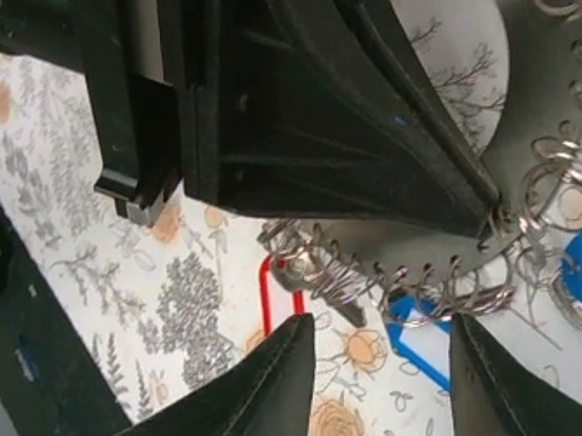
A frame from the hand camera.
Q1. the depth at the spot at <238, 73>?
(a) 0.789 meters
(b) 0.362 meters
(c) 0.166 meters
A1. c

Q2. the depth at the spot at <362, 138>?
(a) 0.060 meters
(b) 0.180 meters
(c) 0.104 meters
(d) 0.311 meters
A2. b

Q3. the depth at the spot at <99, 381>?
(a) 0.769 meters
(b) 1.430 meters
(c) 0.413 meters
(d) 2.662 meters
A3. c

